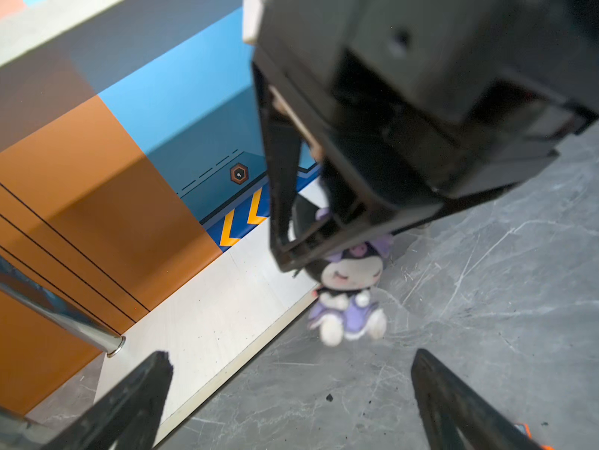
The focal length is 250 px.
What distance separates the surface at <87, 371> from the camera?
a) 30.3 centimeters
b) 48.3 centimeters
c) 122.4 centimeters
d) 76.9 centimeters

b) 48.3 centimeters

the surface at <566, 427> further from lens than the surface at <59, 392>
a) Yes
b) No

b) No

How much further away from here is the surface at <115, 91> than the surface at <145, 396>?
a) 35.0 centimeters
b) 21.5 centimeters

a) 35.0 centimeters

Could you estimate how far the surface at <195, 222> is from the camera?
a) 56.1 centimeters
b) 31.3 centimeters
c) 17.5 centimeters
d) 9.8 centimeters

a) 56.1 centimeters

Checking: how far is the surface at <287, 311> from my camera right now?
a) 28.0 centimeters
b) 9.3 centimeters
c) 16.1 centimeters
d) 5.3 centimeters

a) 28.0 centimeters

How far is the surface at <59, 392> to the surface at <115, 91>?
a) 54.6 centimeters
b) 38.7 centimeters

a) 54.6 centimeters

